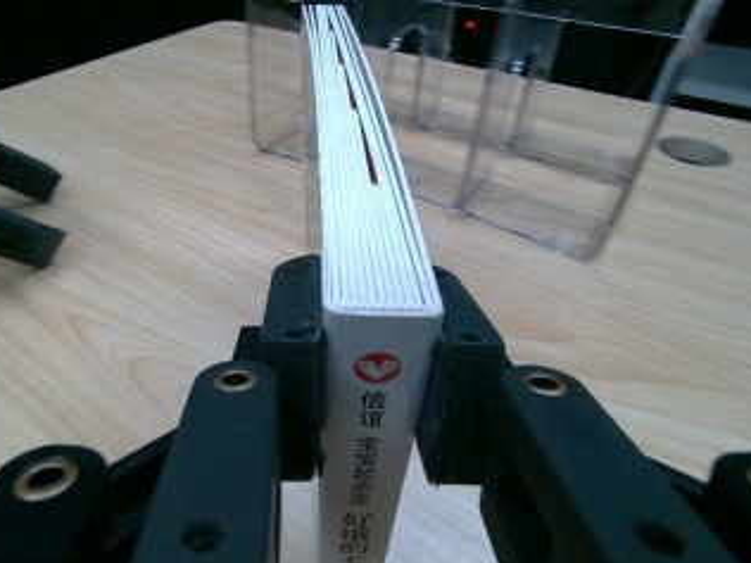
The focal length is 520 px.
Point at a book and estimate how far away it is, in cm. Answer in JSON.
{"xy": [374, 224], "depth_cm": 8.8}
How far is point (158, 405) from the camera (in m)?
0.211
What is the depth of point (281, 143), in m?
0.387
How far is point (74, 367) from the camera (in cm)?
22.7
